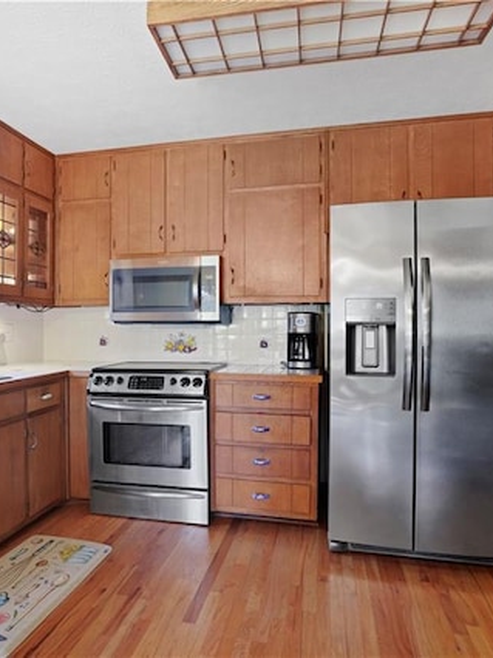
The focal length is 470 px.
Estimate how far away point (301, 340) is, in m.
2.988
